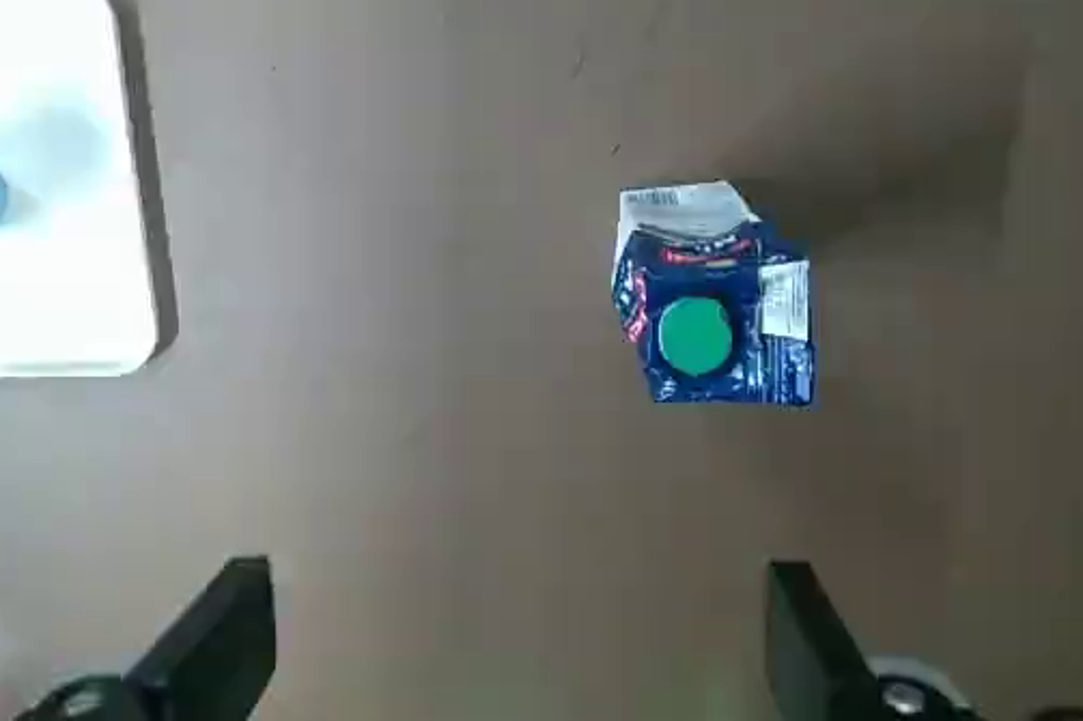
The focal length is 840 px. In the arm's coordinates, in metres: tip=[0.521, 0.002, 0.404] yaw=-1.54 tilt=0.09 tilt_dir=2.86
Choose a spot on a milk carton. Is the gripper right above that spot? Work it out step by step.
Milk carton: pixel (713, 321)
Where the gripper would land: (578, 234)
Gap right in the picture ≈ 0.064 m
Gap up in the picture ≈ -0.009 m
Picture right, in the arm's axes = (cos(yaw), sin(yaw)) = (cos(-1.54), sin(-1.54)) = (0.031, -1.000)
Picture up, in the arm's axes = (-sin(yaw), cos(yaw)) = (1.000, 0.031)
Move = gap right × picture right + gap up × picture up = 0.064 × (0.031, -1.000) + (-0.009) × (1.000, 0.031) = (-0.007, -0.064) m
New position = tip + move = (0.521, 0.002) + (-0.007, -0.064) = (0.514, -0.062) m
Length of the move = √((-0.007)² + (-0.064)²) = 0.064 m
Lined up (within 0.02 m)? 0.064 ≥ 0.02, so no
